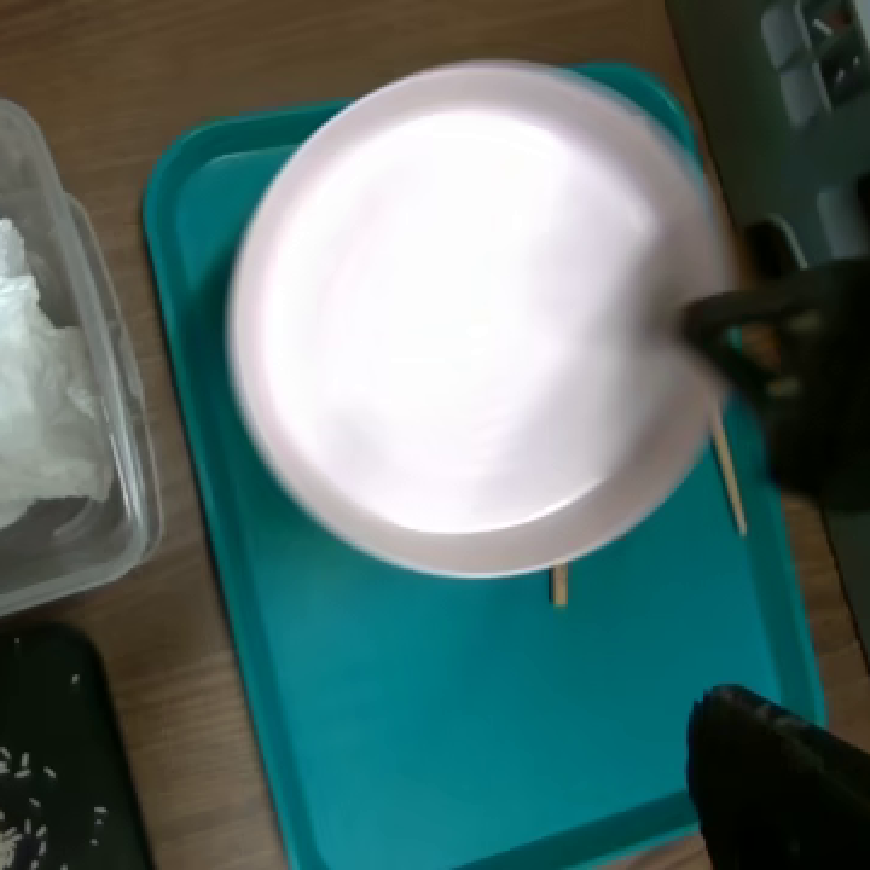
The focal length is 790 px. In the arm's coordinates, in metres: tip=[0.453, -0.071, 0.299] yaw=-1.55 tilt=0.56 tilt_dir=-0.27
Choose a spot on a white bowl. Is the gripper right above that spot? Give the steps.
White bowl: at (486, 245)
Where the gripper would land: (206, 551)
Error right in the image ≈ 0.104 m
Error up in the image ≈ 0.129 m
Image right, in the arm's axes = (cos(yaw), sin(yaw)) = (cos(-1.55), sin(-1.55)) = (0.021, -1.000)
Image up, in the arm's axes = (-sin(yaw), cos(yaw)) = (1.000, 0.021)
Move = error right · image right + error up · image up = 0.104 · (0.021, -1.000) + 0.129 · (1.000, 0.021) = (0.131, -0.101) m
Target = tip + move = (0.453, -0.071) + (0.131, -0.101) = (0.584, -0.172) m
Length of the move = √(0.131² + (-0.101)²) = 0.165 m
Lined up (within 0.02 m)? 0.165 ≥ 0.02, so no
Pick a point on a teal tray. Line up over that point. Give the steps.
Teal tray: at (470, 714)
Where the gripper would land: (206, 551)
Error right in the image ≈ 0.137 m
Error up in the image ≈ -0.085 m
Image right, in the arm's axes = (cos(yaw), sin(yaw)) = (cos(-1.55), sin(-1.55)) = (0.021, -1.000)
Image up, in the arm's axes = (-sin(yaw), cos(yaw)) = (1.000, 0.021)
Move = error right · image right + error up · image up = 0.137 · (0.021, -1.000) + (-0.085) · (1.000, 0.021) = (-0.082, -0.139) m
Target = tip + move = (0.453, -0.071) + (-0.082, -0.139) = (0.371, -0.210) m
Length of the move = √((-0.082)² + (-0.139)²) = 0.161 m
Lined up already (within 0.02 m)? 0.161 ≥ 0.02, so no
